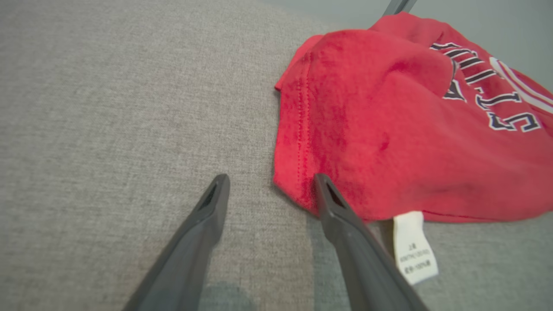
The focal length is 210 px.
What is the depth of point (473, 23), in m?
0.551
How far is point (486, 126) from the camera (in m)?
0.177
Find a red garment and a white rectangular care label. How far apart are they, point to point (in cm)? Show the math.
Red garment: at (413, 119), depth ≈ 10.8 cm
White rectangular care label: at (415, 259), depth ≈ 10.2 cm
Gap across the image ≈ 7.0 cm
Depth gap = 10.8 − 10.2 = 0.6 cm
Total distance = √(gap across the image² + depth gap²) = √(7.0² + 0.6²) = 7.0 cm
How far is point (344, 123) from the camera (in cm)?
11.1
